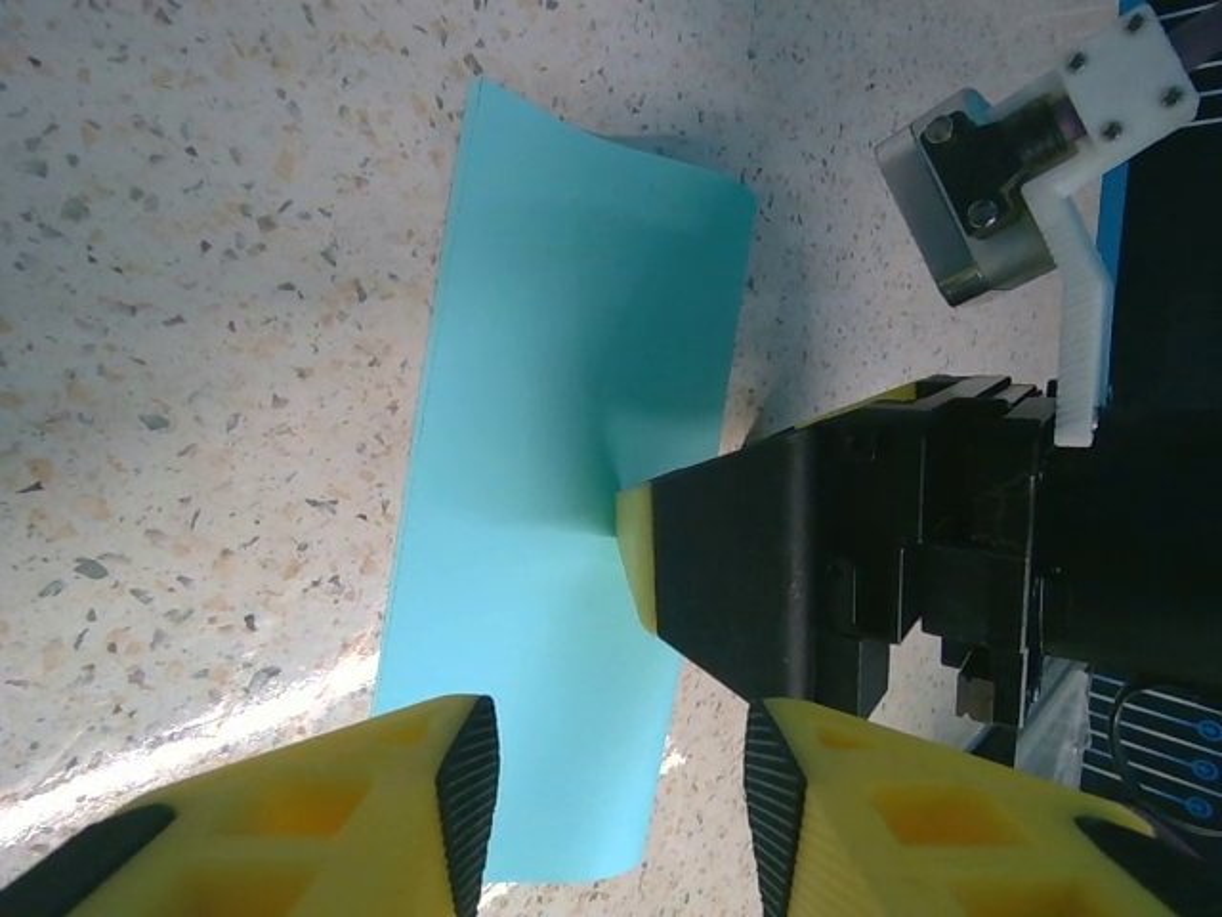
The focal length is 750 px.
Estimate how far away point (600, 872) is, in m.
0.227
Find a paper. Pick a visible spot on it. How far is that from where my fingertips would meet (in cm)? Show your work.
Where the fingertips would meet: at (620, 730), depth ≈ 9.3 cm
Paper: at (592, 277), depth ≈ 19.2 cm
Ahead = object depth − fingertip depth = 19.2 − 9.3 = 9.9 cm
Right of the fingertips ≈ -0.6 cm
Down from the fingertips ≈ -8.0 cm
Distance = √(ahead² + right² + down²) = √(9.9² + (-0.6)² + (-8.0)²) = 12.7 cm
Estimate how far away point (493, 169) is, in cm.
16.7
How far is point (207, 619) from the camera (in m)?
0.138
